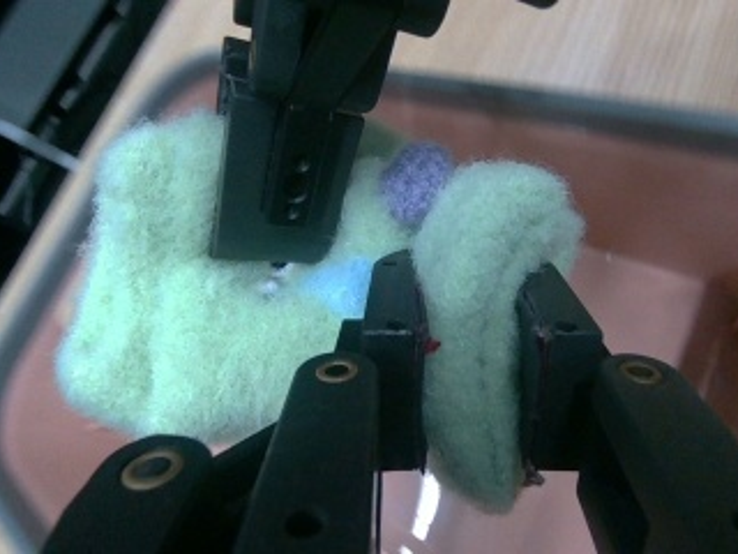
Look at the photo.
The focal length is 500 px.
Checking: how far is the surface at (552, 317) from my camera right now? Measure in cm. It's roughly 7 centimetres from the lens.
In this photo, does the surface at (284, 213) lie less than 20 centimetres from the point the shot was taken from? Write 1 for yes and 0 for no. 1
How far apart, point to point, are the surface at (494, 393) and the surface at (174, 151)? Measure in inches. I'd say 3 inches.
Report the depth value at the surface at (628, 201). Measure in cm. I'd estimate 17 centimetres.
